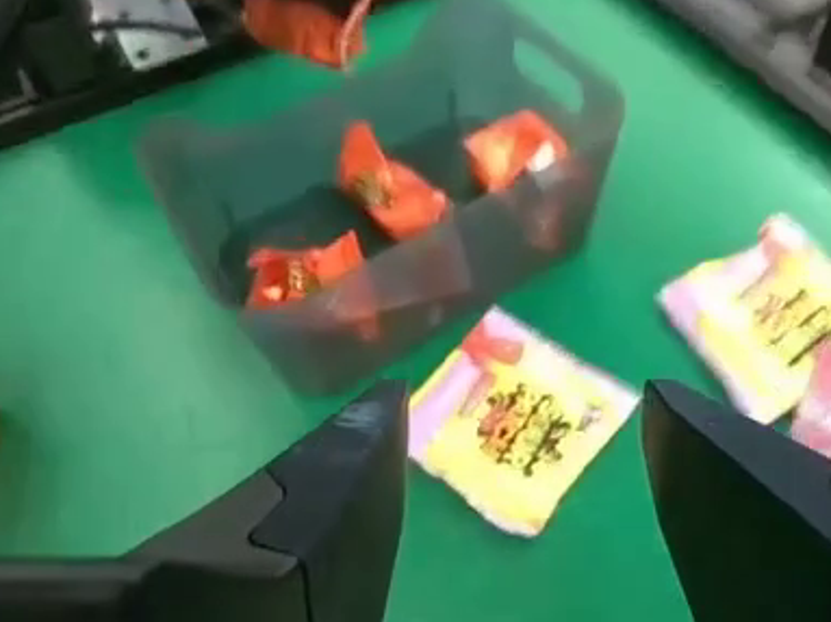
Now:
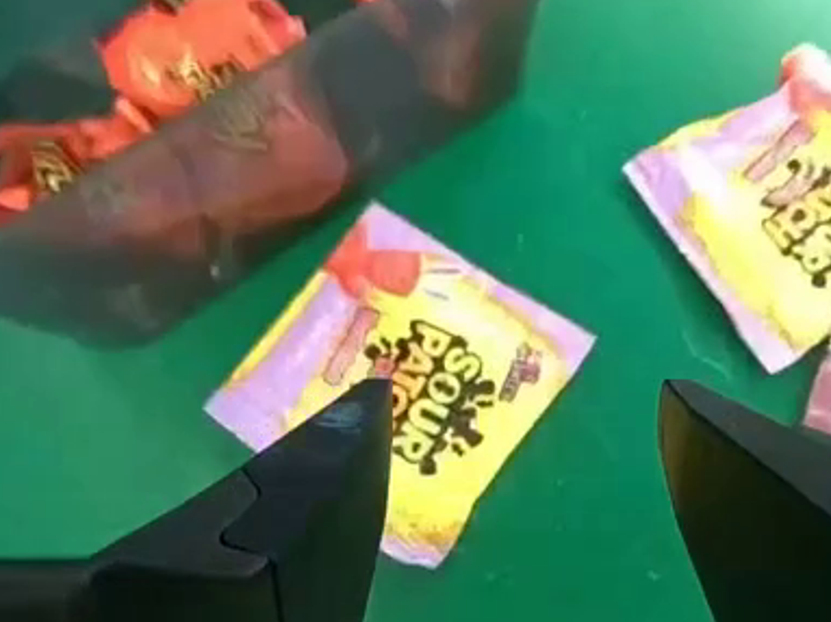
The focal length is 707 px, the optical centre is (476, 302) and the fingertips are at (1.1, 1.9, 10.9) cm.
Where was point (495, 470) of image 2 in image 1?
[573, 478]
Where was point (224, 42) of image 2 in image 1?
[395, 210]
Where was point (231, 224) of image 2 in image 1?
[406, 314]
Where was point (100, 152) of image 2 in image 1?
[322, 271]
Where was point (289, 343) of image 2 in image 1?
[436, 393]
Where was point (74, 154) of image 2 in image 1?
[308, 270]
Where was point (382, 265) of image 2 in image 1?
[498, 346]
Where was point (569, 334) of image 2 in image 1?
[621, 395]
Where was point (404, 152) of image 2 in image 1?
[511, 278]
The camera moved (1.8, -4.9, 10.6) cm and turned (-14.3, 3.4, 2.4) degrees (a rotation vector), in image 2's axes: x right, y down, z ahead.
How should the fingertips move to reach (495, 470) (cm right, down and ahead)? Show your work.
Match in image 1: (573, 478)
Lens distortion: small
Corrected for the turn = (573, 478) rotated by (14.3, -3.4, -2.4) degrees = (532, 294)
Parallax in y = 294 - 470 = -176 px
Pixels from centre = 294 - 302 = -8 px
Depth = (focal length · move down - pixels from centre · move ahead) / parallax = (707 · (-4.9) - (-8) · 10.6) / (-176) = (-3464.3 - (-84.8)) / (-176) = -3379.5 / (-176) = 19.2 cm
Right of the camera = (x - centre x) · depth / focal length = (495 - 476) · 19.2 / 707 = 0.5 cm
Down from the camera = (y - centre y) · depth / focal length = (470 - 302) · 19.2 / 707 = 4.6 cm
Offset = (right, down, depth) - fingertips = (0.5, 4.6, 19.2) - (1.1, 1.9, 10.9) = (-0.6, 2.7, 8.3) cm
Would closing now pinch that exact spot? no
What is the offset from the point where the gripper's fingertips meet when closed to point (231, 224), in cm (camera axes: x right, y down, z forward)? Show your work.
Match in image 1: (406, 314)
Lens distortion: small
Corrected for the turn = (406, 314) rotated by (14.3, -3.4, -2.4) degrees = (357, 138)
Parallax in x = 357 - 231 = 126 px
Pixels from centre = 357 - 476 = -119 px
Depth = (focal length · move right - pixels from centre · move ahead) / parallax = (707 · 1.8 - (-119) · 10.6) / 126 = (1272.6 - (-1261.4)) / 126 = 2534 / 126 = 20.1 cm
Right of the camera = (x - centre x) · depth / focal length = (231 - 476) · 20.1 / 707 = -7.0 cm
Down from the camera = (y - centre y) · depth / focal length = (224 - 302) · 20.1 / 707 = -2.2 cm
Offset = (right, down, depth) - fingertips = (-7.0, -2.2, 20.1) - (1.1, 1.9, 10.9) = (-8.1, -4.1, 9.2) cm
Would closing now pinch that exact spot? no
